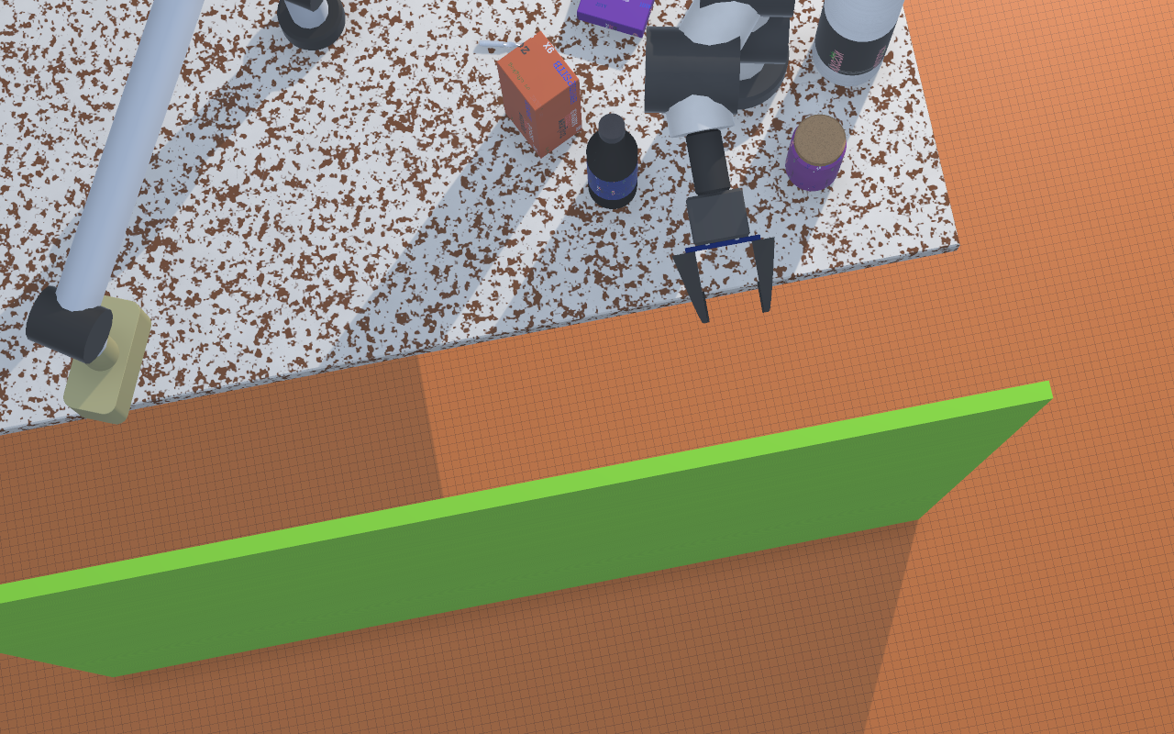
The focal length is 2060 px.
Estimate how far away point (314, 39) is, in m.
2.525
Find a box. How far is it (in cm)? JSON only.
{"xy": [540, 94], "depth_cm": 235.0}
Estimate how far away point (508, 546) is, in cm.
256.4
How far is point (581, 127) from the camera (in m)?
2.522
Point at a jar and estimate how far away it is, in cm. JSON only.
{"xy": [815, 152], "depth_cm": 240.3}
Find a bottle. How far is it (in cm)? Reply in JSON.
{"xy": [612, 163], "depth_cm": 235.5}
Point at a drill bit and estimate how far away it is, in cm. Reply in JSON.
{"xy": [498, 43], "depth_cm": 254.8}
